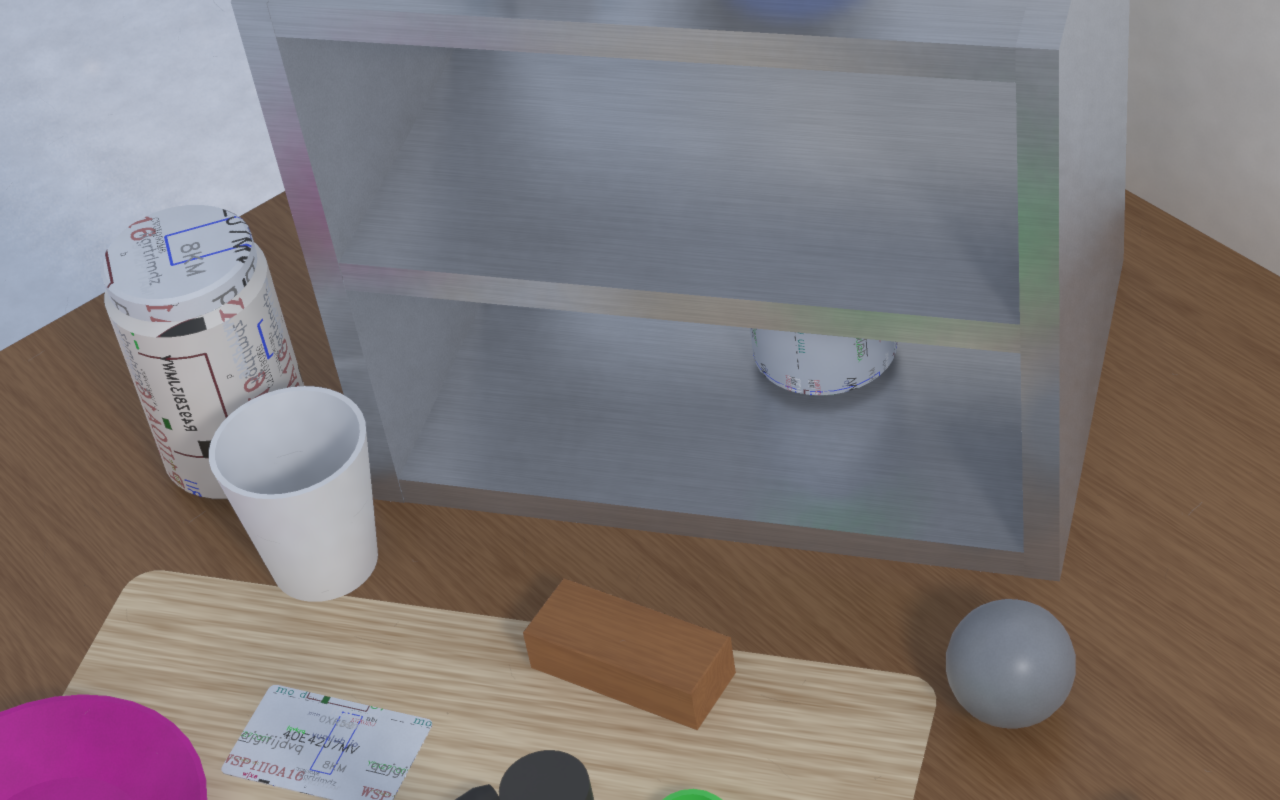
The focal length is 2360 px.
Q1. distance camera the card near (327, 746)
[cm] Format: JSON
A1. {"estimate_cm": 109.1}

Q2. How far into the scene is the jar near (195, 329), counting from the camera (cm)? Format: JSON
A2. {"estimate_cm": 113.5}

Q3. Estimate the real-world distance between the jar near (195, 329) and point (63, 172). [cm] Format: JSON
A3. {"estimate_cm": 176.3}

Q4. Looking at this photo, what's the depth of the block near (630, 653) (cm)? Format: JSON
A4. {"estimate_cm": 107.5}

